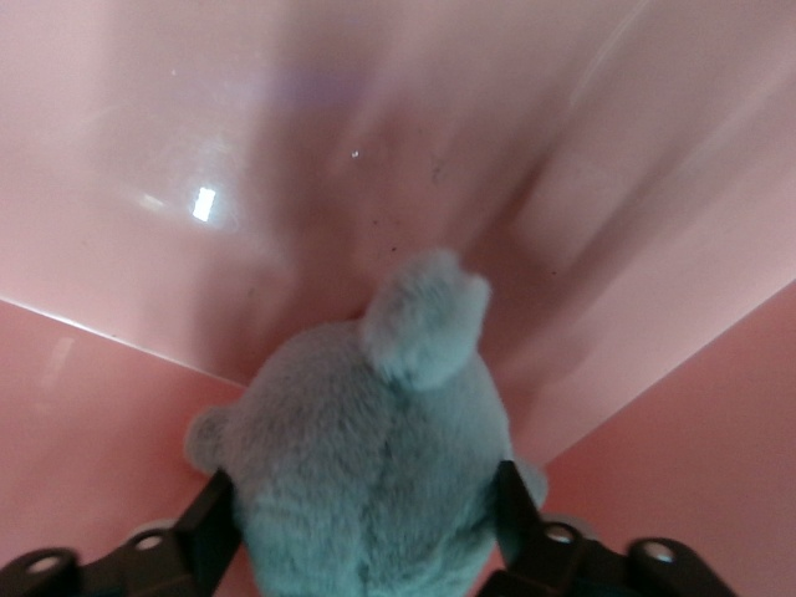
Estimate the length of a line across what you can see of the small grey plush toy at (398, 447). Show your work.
Real size: about 8.3 cm
Edge pixels: (243, 532), (498, 394)
Size in the image = sqrt((498 - 243)^2 + (532 - 394)^2) = 290 px
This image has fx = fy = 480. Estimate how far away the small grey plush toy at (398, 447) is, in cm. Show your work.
Distance from the camera = focal length * real size / size in the image = 480 * 8.3 / 290 = 13.7 cm
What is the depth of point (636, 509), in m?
0.198
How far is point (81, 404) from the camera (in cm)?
16.1
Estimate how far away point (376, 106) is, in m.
0.128
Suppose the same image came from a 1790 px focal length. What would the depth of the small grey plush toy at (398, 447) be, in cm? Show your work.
Distance from the camera = focal length * real size / size in the image = 1790 * 8.3 / 290 = 51.2 cm
